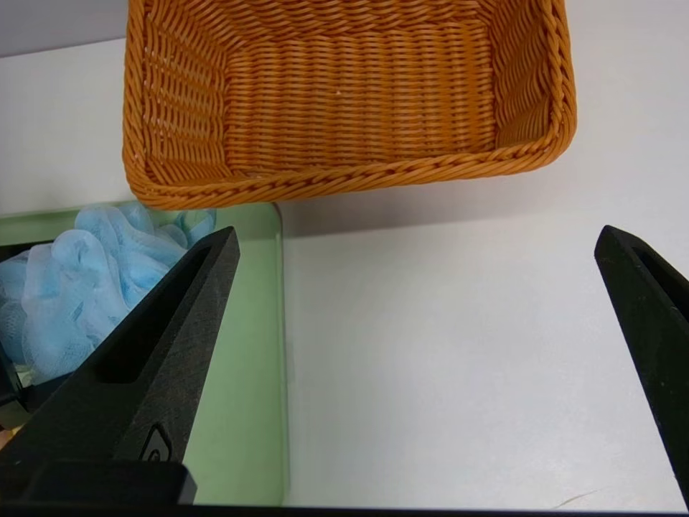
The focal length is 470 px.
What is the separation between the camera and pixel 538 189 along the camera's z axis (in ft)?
1.157

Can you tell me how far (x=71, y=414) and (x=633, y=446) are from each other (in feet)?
1.169

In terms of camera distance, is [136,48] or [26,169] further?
[26,169]

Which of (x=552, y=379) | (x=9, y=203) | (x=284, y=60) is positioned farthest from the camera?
(x=9, y=203)

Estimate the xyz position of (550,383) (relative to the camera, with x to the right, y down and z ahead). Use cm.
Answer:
(15.0, 9.0, 32.7)

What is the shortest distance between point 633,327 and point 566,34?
248 millimetres

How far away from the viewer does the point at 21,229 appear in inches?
17.42

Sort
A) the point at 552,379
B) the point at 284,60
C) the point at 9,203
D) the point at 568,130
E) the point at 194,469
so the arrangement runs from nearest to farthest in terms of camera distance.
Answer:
the point at 568,130 < the point at 552,379 < the point at 194,469 < the point at 284,60 < the point at 9,203

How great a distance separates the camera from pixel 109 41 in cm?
46.2

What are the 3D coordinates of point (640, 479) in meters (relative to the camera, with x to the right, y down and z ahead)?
(0.204, 0.152, 0.304)

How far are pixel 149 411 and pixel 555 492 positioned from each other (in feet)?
1.088

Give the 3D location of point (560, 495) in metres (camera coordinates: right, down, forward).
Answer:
(0.151, 0.165, 0.313)

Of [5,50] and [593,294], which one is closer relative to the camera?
[593,294]

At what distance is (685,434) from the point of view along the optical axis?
0.073 meters

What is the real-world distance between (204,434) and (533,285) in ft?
0.920

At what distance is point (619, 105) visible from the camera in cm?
35.1

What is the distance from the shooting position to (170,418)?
80 mm

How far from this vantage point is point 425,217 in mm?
368

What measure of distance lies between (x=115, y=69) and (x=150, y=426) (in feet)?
1.551

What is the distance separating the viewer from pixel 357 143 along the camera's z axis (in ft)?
1.244

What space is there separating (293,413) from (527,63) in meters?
0.304

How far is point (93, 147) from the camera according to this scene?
1.460 feet

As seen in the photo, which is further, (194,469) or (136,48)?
(194,469)
